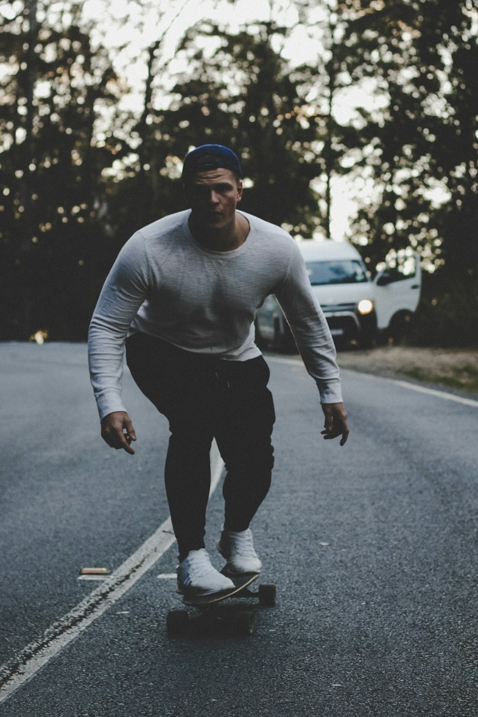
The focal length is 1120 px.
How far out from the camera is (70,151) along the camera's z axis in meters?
43.3

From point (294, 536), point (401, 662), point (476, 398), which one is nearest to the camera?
point (401, 662)

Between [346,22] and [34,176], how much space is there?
1348 centimetres

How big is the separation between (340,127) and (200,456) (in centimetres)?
3340

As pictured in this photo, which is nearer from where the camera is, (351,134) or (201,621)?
(201,621)

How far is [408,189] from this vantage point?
36658mm

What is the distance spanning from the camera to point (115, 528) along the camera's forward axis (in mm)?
6994

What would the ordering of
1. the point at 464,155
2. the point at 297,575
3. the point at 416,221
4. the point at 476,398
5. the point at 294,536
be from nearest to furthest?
the point at 297,575, the point at 294,536, the point at 476,398, the point at 464,155, the point at 416,221

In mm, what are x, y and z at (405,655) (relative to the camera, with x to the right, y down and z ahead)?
(614, 1095, 4181)

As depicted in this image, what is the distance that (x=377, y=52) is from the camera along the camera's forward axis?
3725 centimetres

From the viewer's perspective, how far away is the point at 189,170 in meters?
4.14

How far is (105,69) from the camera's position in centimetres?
3972

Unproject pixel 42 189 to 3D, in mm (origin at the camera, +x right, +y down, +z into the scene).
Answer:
(-7724, -6648, 44021)

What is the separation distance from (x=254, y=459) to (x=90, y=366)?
77 cm

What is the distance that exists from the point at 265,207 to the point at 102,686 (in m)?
39.1

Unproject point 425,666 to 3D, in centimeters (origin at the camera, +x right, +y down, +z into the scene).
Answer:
(66, 110, 404)

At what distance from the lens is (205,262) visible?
4.21 meters

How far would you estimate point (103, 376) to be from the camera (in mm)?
4251

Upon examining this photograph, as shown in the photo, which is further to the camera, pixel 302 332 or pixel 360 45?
pixel 360 45

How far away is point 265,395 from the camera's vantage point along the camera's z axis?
4.62 meters

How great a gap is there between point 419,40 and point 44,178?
18.9m

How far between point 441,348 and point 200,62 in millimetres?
20970

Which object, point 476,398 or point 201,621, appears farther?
point 476,398
